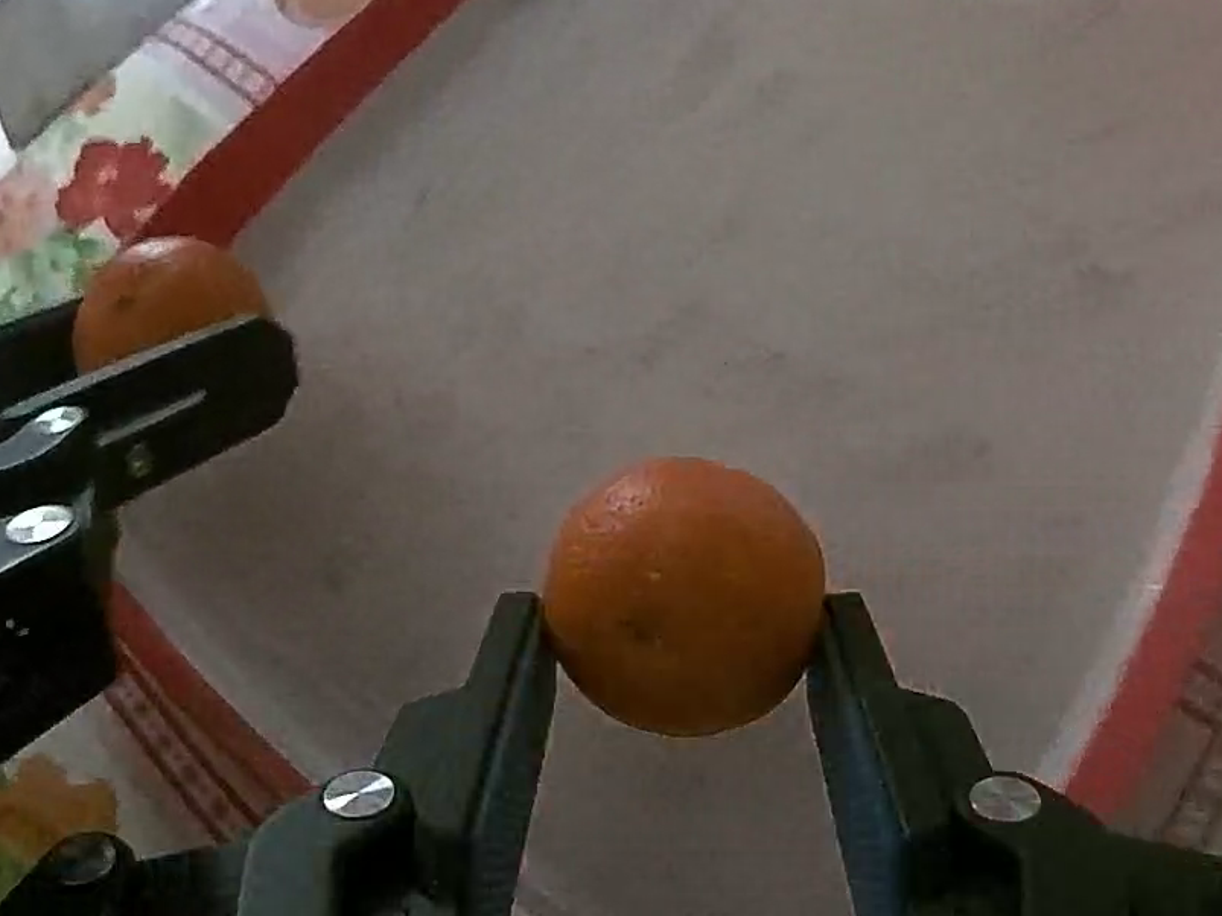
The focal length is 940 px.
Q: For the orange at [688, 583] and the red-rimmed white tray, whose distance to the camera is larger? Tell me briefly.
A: That's the red-rimmed white tray.
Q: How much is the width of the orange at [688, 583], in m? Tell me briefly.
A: Looks like 0.033 m.
